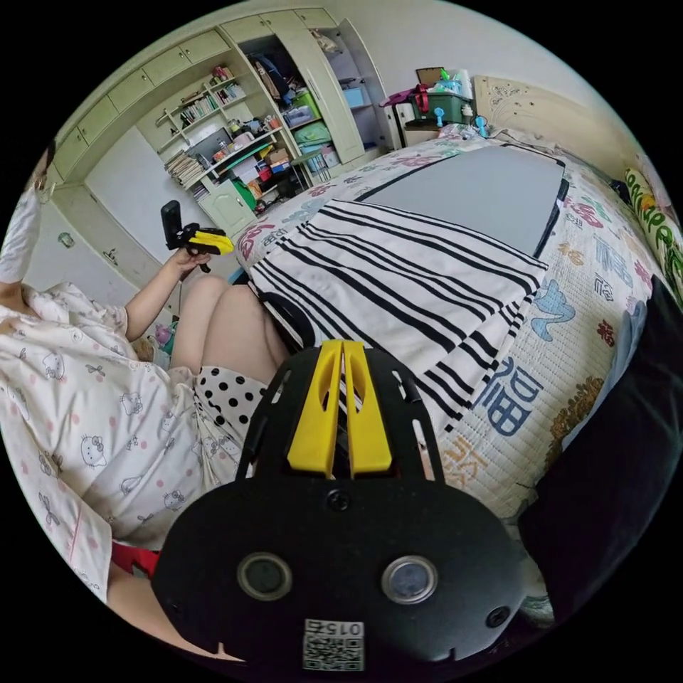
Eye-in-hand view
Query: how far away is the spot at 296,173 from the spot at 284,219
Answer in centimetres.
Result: About 268.4 centimetres.
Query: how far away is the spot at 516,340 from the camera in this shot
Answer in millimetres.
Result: About 312 millimetres.
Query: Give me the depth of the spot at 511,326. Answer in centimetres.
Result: About 32.6 centimetres.
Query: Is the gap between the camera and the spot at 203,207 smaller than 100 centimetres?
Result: No.
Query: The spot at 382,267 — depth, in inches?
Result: About 18.2 inches.
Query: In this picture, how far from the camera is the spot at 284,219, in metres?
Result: About 0.937 metres.
